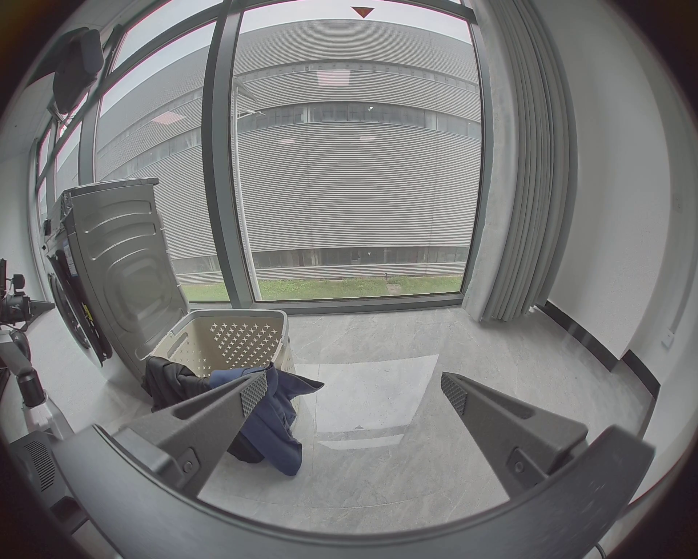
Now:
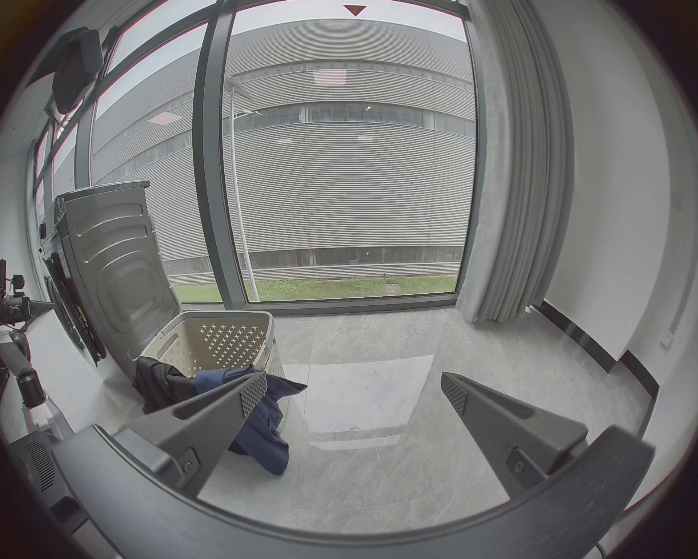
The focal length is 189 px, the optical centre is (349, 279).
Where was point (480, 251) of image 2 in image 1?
[486, 252]
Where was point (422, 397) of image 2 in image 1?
[431, 395]
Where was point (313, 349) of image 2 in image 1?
[321, 348]
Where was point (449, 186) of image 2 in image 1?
[451, 189]
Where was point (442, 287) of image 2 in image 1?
[444, 287]
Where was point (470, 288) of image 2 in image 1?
[476, 287]
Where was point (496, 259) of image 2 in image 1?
[502, 260]
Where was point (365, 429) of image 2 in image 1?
[376, 427]
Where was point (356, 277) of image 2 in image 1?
[363, 276]
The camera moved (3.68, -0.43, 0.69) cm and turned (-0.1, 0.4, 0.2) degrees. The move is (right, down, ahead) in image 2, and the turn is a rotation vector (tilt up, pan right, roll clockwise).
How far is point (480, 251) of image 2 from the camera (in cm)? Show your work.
In image 1: (486, 252)
Lens distortion: too large to triangulate
Estimated depth ≈ 85.3 cm
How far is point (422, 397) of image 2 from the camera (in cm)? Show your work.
In image 1: (431, 395)
Lens distortion: too large to triangulate
Estimated depth ≈ 61.1 cm
